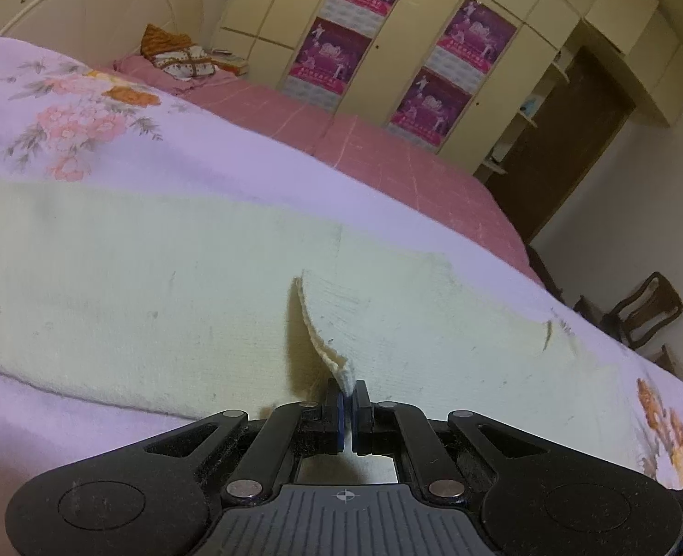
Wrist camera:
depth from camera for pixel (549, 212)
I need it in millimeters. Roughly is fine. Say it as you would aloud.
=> two thousand nine hundred twenty-five millimetres
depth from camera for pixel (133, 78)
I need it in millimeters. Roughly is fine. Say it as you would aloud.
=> nine hundred forty-seven millimetres
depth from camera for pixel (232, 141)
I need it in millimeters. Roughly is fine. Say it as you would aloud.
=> two hundred fifty-five millimetres
